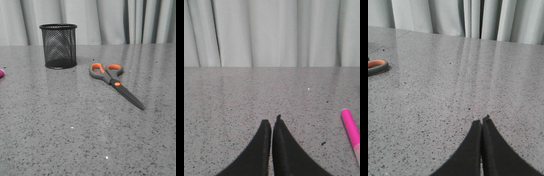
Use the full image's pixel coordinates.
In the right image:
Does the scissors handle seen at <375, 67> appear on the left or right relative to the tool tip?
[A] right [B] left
[B] left
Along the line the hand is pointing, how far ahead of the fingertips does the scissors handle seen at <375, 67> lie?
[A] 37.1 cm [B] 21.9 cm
[B] 21.9 cm
